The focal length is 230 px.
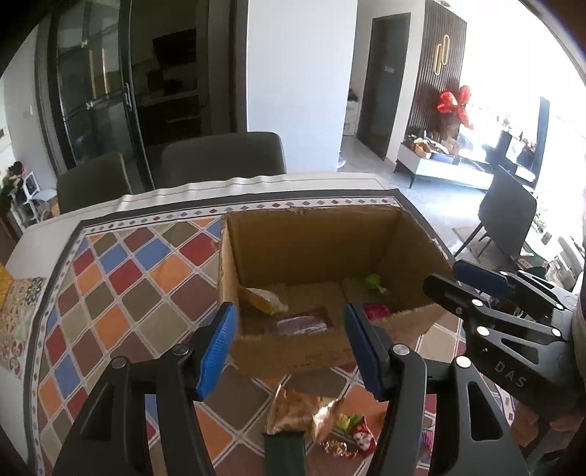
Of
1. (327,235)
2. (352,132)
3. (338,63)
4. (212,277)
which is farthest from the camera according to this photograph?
(352,132)

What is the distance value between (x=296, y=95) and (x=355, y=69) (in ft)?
8.857

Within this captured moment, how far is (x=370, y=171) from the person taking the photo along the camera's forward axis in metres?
2.336

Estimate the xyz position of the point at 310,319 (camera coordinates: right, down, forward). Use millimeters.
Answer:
(29, 100, 311)

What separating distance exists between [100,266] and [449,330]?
0.698m

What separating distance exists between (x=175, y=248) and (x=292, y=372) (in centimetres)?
31.7

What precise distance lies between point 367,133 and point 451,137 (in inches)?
54.69

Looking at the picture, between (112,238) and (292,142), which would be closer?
(112,238)

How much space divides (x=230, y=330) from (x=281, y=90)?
1312mm

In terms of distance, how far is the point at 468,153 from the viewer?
212.3cm

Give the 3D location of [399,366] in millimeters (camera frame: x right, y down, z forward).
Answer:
(39, 42, 65)

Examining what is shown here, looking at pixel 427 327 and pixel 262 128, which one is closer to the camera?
pixel 427 327

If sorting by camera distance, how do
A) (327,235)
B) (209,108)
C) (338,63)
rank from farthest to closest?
(209,108)
(338,63)
(327,235)

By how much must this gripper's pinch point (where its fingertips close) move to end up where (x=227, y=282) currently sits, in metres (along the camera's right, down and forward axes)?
(-0.059, -0.003, 0.076)

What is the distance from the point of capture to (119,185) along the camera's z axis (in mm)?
597

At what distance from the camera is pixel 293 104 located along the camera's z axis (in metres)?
1.108

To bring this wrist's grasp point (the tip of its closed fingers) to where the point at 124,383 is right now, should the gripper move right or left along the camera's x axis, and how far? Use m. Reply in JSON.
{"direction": "left", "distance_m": 0.057}

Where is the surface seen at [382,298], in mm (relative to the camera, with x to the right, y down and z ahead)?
(146, 78, 331)

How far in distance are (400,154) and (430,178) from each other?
43.4 centimetres

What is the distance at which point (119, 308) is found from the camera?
0.986 feet

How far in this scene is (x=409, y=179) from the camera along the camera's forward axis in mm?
2284

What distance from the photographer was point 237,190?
1.823 feet

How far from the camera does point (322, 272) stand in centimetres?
33.8

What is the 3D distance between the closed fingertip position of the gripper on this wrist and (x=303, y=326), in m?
0.188

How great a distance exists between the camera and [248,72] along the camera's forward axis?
915 mm

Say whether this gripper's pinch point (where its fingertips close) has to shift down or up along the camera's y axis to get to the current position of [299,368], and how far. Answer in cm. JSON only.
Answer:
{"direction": "down", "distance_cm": 10.2}

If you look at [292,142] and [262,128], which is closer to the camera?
[262,128]
